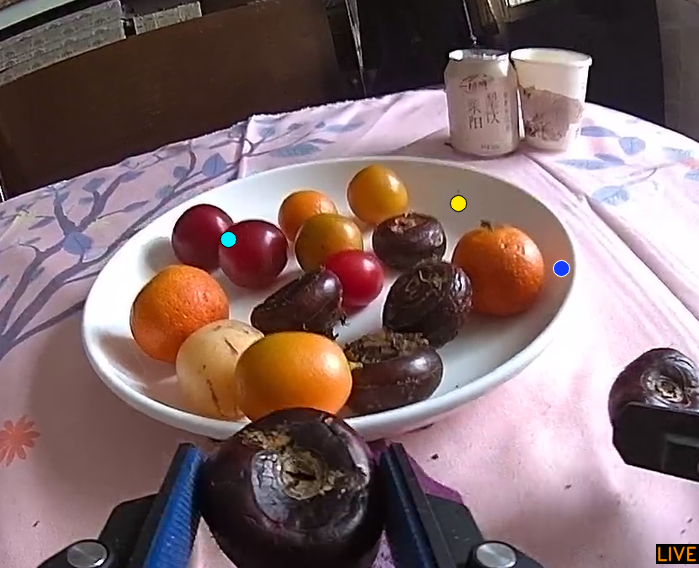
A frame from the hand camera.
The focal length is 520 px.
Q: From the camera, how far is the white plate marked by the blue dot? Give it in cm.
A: ~22.9 cm
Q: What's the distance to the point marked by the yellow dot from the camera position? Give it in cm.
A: ~32.9 cm
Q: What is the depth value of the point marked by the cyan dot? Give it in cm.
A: ~27.5 cm
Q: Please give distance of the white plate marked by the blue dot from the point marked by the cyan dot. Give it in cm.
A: ~17.2 cm
